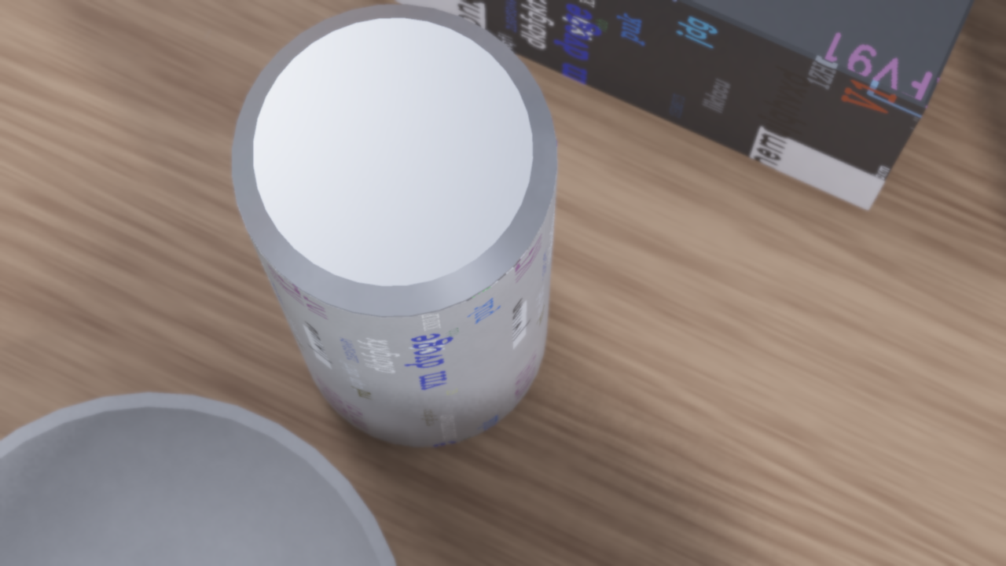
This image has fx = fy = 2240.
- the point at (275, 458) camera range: 465 mm
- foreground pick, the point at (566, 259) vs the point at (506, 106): the point at (506, 106)
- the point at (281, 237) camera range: 357 mm
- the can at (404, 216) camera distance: 358 mm
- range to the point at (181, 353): 490 mm
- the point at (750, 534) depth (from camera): 480 mm
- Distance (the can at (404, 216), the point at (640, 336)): 142 mm
